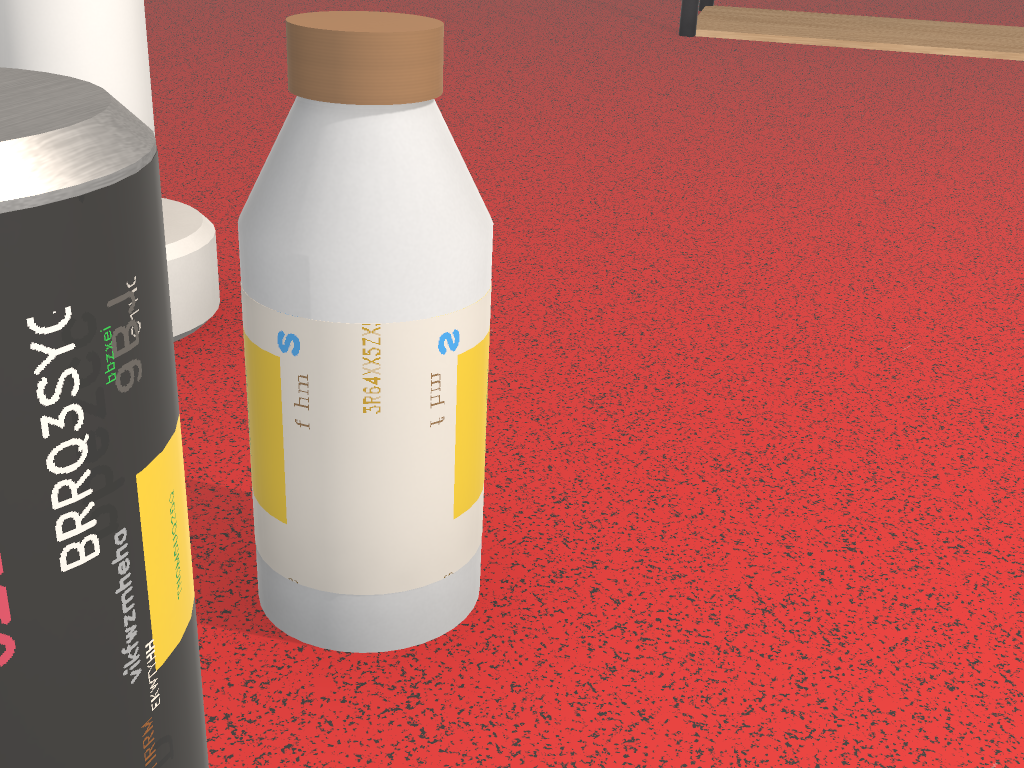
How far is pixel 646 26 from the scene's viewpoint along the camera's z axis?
48.45 inches

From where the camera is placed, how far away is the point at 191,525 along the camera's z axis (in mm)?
297

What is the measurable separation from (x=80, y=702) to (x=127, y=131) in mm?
59

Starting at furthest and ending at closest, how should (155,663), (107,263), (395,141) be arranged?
(395,141)
(155,663)
(107,263)

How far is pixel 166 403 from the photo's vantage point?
0.13m

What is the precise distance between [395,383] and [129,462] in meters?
0.11

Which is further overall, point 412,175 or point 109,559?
point 412,175

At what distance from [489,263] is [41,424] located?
139 millimetres

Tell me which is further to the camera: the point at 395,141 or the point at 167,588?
the point at 395,141

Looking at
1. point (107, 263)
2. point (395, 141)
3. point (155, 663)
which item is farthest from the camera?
point (395, 141)

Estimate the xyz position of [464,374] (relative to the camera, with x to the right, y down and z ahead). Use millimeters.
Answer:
(-10, -2, 238)

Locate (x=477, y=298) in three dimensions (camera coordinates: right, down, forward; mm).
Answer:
(-7, -17, 235)

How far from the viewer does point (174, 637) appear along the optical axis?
134 millimetres

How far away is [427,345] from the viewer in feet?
0.75

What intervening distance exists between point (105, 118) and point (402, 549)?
5.69 inches

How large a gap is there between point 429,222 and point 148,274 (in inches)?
4.21

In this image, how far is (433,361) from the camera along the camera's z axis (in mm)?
230

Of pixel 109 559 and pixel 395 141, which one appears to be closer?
pixel 109 559

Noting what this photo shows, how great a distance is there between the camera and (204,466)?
326mm

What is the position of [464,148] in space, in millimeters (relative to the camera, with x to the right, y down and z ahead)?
(-28, -139, 689)

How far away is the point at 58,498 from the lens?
112 millimetres

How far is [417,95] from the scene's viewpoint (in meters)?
0.22

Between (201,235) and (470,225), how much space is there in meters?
0.21
